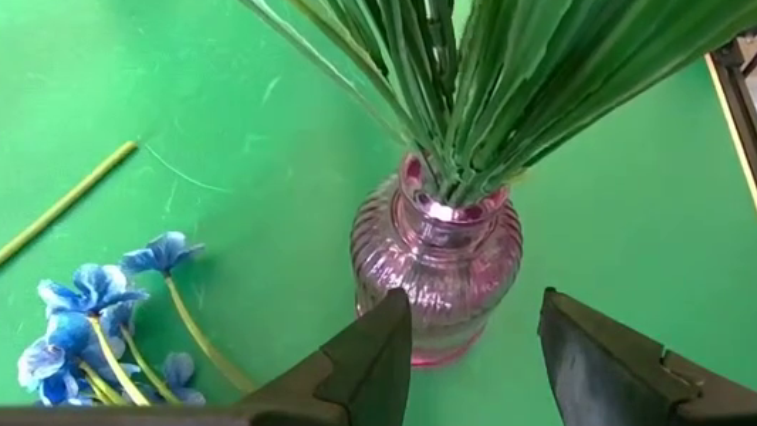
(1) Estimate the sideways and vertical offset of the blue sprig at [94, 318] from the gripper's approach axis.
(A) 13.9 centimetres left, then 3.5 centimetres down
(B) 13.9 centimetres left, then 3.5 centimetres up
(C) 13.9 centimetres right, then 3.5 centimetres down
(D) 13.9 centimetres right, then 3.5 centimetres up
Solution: A
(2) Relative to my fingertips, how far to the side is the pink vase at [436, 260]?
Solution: 1.0 centimetres left.
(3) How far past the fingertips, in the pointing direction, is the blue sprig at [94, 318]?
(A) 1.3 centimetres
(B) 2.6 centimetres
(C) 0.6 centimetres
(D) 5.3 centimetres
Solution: D
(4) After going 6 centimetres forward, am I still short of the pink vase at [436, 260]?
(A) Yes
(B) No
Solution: B
